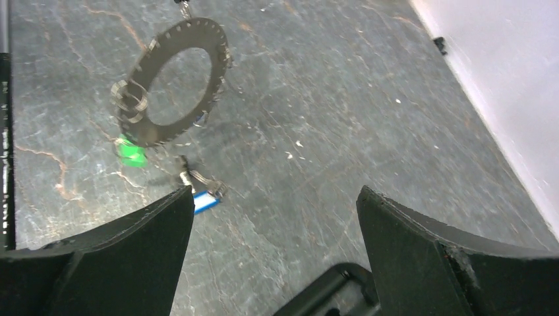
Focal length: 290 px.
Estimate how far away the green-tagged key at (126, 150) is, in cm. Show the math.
True size ≈ 5.1 cm
Endpoints: (114, 142), (145, 165)
Size in the image = √((145 - 114)² + (165 - 142)²) = 39 px
Depth = focal length · true size / size in the image = 290 · 5.1 / 39 = 37.9 cm
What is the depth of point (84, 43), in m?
0.41
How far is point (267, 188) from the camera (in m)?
0.38
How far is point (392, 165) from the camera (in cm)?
43.4
